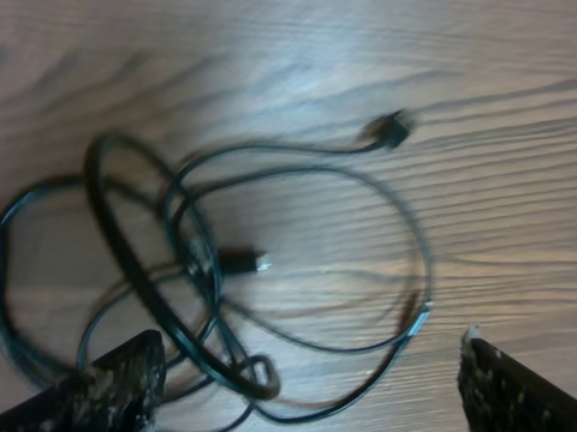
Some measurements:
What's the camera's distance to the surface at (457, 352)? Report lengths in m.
Roughly 0.281 m

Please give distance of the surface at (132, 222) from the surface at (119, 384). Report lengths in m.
Roughly 0.157 m

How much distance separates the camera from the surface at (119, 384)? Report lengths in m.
Roughly 0.077 m

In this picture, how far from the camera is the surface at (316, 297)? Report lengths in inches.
Roughly 9.9 in

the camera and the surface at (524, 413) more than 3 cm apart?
Yes

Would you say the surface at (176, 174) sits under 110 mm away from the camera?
No

